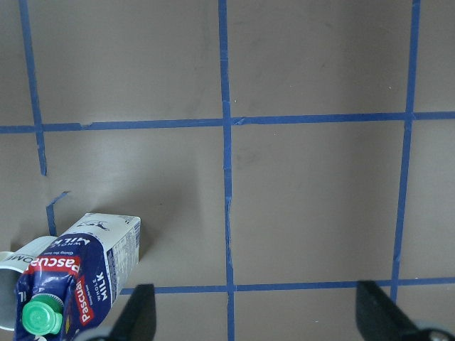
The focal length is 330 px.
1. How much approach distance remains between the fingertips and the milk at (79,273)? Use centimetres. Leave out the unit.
13.3
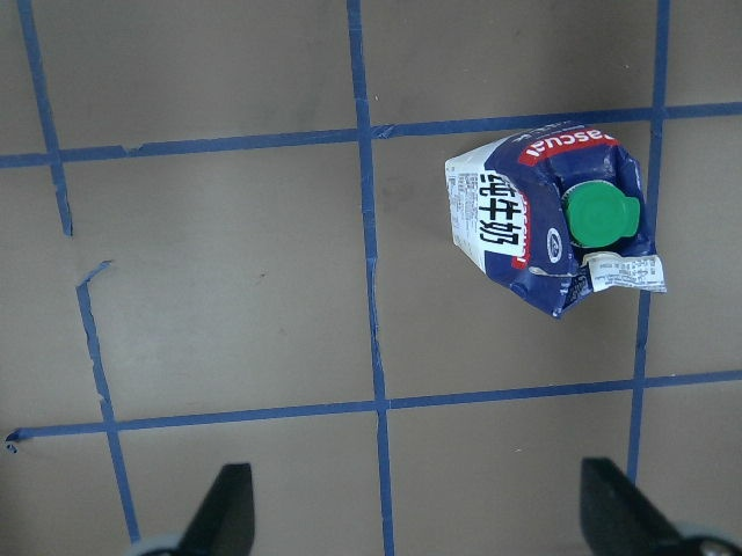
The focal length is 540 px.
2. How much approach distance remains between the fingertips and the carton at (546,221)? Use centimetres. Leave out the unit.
12.2
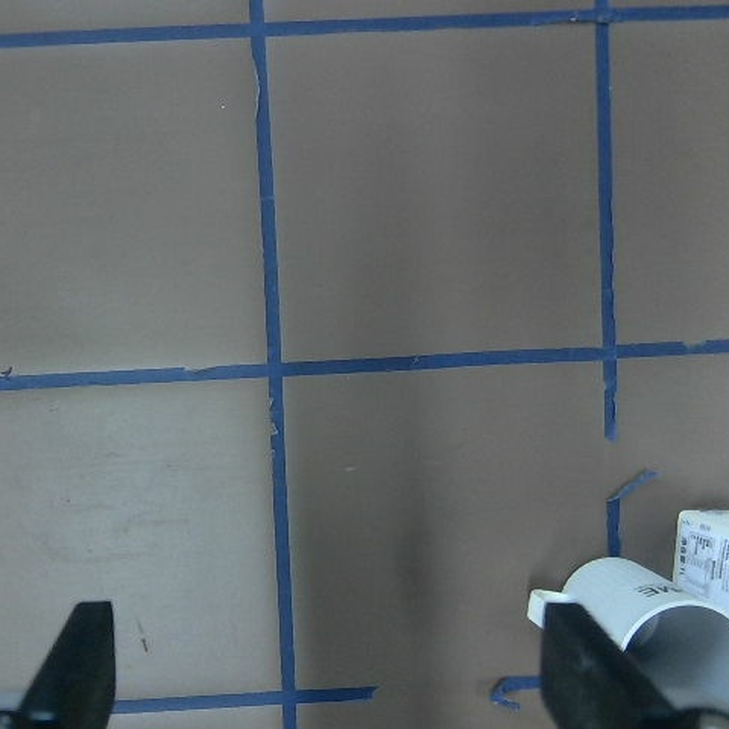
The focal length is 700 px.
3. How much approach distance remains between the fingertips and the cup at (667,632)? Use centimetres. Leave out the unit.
31.6
